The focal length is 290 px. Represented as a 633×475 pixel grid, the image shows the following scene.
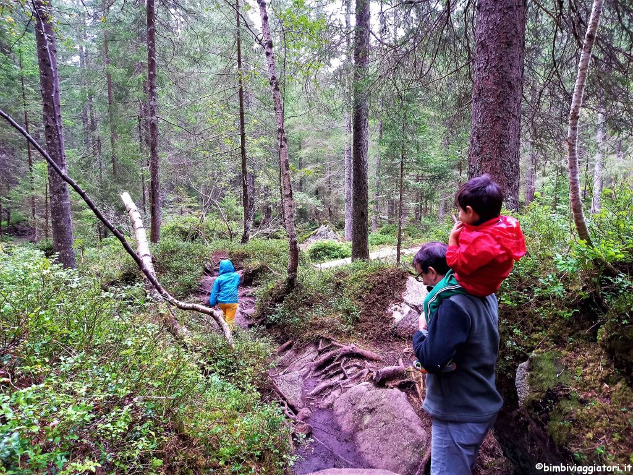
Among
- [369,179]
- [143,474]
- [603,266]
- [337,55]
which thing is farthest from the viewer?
[369,179]

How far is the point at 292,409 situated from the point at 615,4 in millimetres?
7789

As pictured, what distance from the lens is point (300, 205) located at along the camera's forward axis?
72.5ft

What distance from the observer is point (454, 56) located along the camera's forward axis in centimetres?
600

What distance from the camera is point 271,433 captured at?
3.24 m

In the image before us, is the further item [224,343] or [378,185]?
[378,185]

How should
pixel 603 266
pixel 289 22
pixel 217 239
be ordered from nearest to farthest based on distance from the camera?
pixel 603 266 → pixel 289 22 → pixel 217 239

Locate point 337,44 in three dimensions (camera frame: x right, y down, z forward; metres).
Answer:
(0.55, -5.13, 7.80)

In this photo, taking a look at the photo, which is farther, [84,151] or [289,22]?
[84,151]

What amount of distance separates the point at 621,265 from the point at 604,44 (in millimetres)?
4476

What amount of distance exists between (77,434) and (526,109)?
26.6 ft

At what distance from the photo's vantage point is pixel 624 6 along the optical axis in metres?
4.40

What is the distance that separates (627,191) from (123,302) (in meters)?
5.42

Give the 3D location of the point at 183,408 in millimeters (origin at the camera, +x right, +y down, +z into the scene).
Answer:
(-1077, 1381, 2373)

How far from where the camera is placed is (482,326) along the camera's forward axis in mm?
1885

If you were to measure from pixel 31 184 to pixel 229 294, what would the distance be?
20075mm

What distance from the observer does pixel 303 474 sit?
3.26 m

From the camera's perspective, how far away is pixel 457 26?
22.3ft

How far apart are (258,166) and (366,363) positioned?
469 inches

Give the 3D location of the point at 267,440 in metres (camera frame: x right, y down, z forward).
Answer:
(-0.51, 2.14, 3.10)

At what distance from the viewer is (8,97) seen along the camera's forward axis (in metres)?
17.9

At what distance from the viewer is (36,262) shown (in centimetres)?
364

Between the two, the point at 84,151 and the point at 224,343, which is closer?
the point at 224,343
